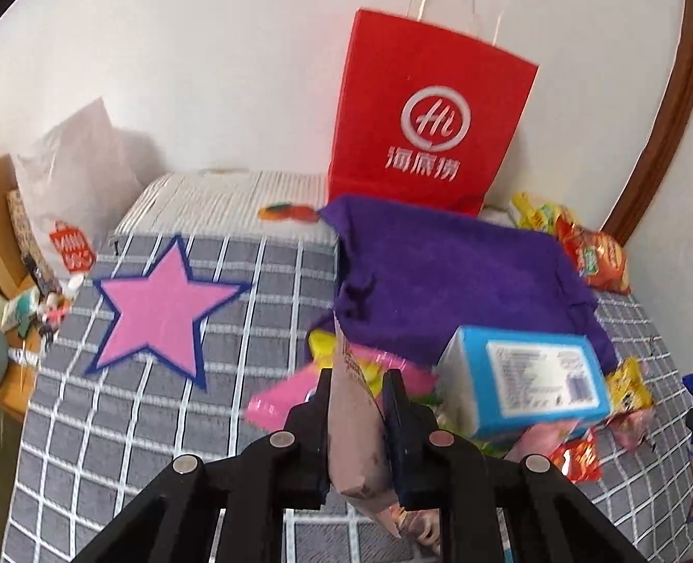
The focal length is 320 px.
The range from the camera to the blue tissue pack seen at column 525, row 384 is 20.2 cm.
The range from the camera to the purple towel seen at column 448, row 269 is 36.8 cm.
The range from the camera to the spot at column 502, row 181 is 52.2 cm.
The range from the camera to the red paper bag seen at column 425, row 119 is 33.3 cm.
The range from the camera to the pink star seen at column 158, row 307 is 26.9 cm.
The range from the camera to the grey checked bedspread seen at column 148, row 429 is 18.7 cm.
